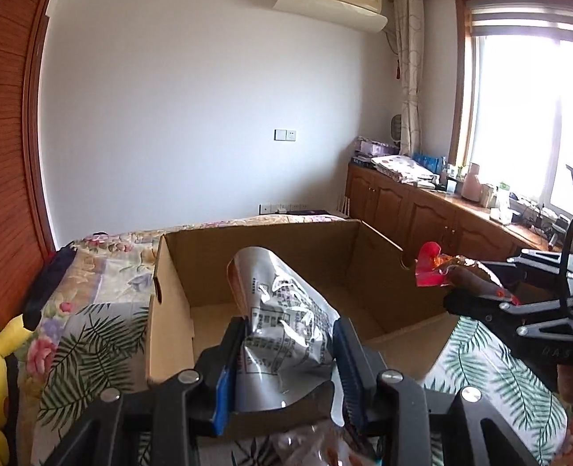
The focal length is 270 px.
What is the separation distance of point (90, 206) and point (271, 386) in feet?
7.098

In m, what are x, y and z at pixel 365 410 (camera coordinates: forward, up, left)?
(0.064, -0.051, -0.023)

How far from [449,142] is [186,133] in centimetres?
186.3

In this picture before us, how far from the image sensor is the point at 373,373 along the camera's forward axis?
0.254 ft

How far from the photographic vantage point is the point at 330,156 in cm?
216.7

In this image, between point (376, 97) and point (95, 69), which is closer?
point (95, 69)

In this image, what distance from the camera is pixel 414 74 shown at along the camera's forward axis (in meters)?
1.653

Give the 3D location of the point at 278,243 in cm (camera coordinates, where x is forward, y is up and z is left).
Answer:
(39.1, -1.6, 1.1)

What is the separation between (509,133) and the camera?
124.8 centimetres

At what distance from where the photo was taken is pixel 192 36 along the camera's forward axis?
144.2 centimetres

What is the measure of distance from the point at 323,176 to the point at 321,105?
59.7 cm

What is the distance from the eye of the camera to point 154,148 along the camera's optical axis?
168.9 cm

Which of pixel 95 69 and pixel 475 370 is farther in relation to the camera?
pixel 95 69

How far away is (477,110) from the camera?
4.750ft

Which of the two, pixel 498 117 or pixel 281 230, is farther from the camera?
pixel 498 117

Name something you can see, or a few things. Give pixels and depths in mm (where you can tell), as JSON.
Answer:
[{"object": "silver foil snack packet", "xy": [283, 315], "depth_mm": 106}, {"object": "bed", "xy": [86, 342], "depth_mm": 281}, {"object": "open cardboard box", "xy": [171, 315]}]

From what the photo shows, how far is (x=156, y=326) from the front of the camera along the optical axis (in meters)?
0.196

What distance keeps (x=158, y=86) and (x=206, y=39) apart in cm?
46.5
